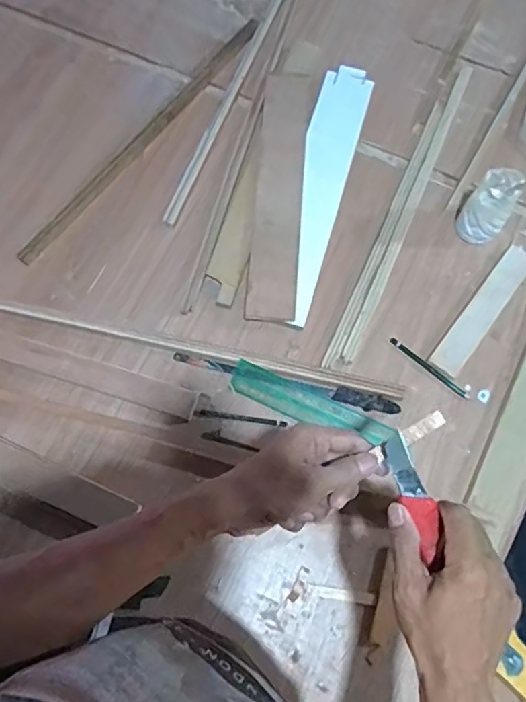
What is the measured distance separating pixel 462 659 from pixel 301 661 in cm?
31.8

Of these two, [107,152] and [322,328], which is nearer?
[322,328]

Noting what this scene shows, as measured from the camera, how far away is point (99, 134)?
85.8 centimetres

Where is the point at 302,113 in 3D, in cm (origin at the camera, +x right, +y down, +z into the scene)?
(6.3, -37.2, 87.5)

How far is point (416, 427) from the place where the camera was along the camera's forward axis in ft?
1.419

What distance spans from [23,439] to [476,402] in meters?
0.609

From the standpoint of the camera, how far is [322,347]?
756 millimetres

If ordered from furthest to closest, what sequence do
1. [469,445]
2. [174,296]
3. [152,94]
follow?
[152,94] → [174,296] → [469,445]

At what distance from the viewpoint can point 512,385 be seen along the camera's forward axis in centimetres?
73.3

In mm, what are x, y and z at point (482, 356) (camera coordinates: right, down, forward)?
(310, 8, 761)

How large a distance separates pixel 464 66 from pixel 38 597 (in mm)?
971

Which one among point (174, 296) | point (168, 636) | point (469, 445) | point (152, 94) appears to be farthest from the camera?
point (152, 94)

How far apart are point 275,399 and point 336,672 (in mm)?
345

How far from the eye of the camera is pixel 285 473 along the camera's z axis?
0.390 metres

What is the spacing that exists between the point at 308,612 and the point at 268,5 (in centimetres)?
97.7

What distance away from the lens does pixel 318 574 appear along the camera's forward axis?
0.655 metres

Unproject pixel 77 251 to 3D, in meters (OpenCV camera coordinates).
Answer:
(-0.271, -0.144, 0.802)

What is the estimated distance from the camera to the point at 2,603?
34.2 cm

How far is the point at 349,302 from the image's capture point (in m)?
0.780

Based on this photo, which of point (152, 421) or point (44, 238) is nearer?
point (152, 421)

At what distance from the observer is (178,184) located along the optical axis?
847mm

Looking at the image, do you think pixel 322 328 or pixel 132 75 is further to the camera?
pixel 132 75

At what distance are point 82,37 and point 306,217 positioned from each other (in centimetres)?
48.5
